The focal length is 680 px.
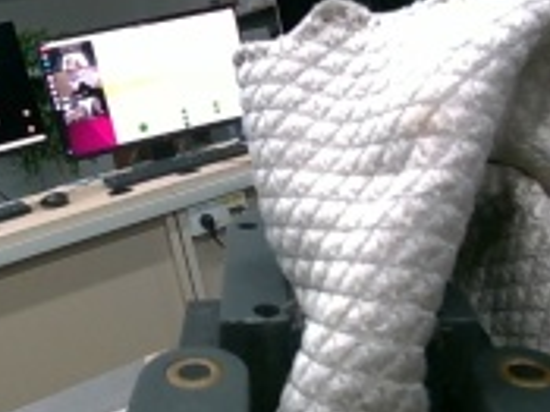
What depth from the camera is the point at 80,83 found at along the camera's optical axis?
6.376ft

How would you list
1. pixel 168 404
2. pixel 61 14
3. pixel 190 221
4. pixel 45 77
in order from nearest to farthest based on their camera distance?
pixel 168 404 → pixel 190 221 → pixel 45 77 → pixel 61 14

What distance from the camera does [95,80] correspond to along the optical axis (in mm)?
1955

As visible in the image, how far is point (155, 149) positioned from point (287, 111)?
6.659 feet

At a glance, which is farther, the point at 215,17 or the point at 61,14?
the point at 61,14

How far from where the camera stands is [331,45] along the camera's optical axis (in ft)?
0.28

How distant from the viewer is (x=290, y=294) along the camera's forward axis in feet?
0.28

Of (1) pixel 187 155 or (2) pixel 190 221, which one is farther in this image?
(1) pixel 187 155

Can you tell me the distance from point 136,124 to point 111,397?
0.95 metres

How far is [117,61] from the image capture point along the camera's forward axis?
1963mm

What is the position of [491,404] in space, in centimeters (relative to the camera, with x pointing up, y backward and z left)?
(-2.0, -6.8, -2.2)

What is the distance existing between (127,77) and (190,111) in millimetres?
208

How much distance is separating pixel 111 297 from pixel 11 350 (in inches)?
10.33

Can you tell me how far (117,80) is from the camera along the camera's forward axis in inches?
77.61

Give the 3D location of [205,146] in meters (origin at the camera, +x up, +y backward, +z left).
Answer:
(0.183, -2.108, 0.215)

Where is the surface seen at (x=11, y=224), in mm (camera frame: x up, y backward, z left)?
(-45, -1597, 624)

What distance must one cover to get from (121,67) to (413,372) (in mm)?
1995

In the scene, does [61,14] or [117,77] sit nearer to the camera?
[117,77]

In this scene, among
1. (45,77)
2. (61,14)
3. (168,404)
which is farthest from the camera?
(61,14)

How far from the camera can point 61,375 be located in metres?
1.65

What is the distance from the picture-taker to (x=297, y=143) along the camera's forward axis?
83mm

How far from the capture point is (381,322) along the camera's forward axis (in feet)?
0.23

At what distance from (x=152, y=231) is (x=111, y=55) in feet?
1.88
